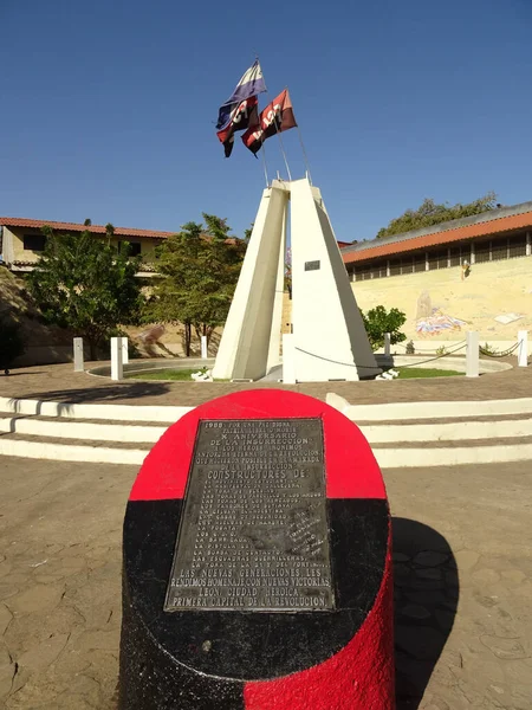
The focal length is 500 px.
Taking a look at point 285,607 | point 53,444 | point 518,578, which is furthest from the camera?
point 53,444

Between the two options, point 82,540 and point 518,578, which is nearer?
point 518,578

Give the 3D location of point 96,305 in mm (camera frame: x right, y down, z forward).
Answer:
(-6811, -1970, 20125)

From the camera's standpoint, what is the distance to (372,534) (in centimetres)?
214

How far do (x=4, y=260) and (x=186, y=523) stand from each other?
1083 inches

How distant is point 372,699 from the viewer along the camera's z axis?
1923 millimetres

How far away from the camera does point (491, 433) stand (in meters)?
6.32

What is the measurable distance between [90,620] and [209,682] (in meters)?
1.36

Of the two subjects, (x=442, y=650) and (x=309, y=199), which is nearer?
(x=442, y=650)

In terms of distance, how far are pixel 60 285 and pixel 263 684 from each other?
850 inches

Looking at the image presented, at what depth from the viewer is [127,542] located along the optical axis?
220 centimetres

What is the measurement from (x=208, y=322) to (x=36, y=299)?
752 cm

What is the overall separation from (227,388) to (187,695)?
27.6 feet

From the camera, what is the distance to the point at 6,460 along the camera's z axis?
248 inches

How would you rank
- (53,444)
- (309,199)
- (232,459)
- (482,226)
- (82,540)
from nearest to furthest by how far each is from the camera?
(232,459), (82,540), (53,444), (309,199), (482,226)

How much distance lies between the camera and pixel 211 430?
105 inches

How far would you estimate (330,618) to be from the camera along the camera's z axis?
1.89m

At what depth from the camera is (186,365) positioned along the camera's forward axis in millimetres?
17625

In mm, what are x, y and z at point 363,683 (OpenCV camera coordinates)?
(367, 1234, 1885)

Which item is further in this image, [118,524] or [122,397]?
[122,397]

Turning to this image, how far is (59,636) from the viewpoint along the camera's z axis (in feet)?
8.77

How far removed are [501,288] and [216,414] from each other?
64.6 ft

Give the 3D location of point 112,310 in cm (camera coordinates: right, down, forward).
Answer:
(-635, -184, 2080)
